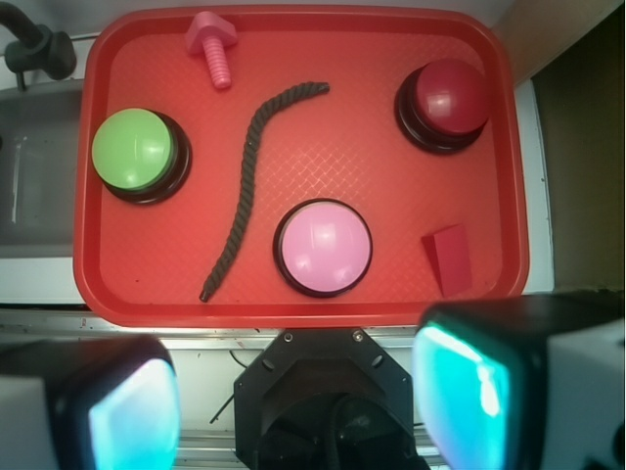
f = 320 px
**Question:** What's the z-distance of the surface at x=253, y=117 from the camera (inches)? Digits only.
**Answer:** 11.5

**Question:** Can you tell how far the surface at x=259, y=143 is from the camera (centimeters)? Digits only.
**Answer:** 29.9

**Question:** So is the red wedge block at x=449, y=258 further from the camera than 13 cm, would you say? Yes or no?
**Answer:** yes

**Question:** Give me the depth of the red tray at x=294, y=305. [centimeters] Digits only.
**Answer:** 28.9

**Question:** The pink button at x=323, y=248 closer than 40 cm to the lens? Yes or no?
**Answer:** yes

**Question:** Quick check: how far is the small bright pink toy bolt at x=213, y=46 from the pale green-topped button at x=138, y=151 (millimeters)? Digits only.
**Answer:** 117

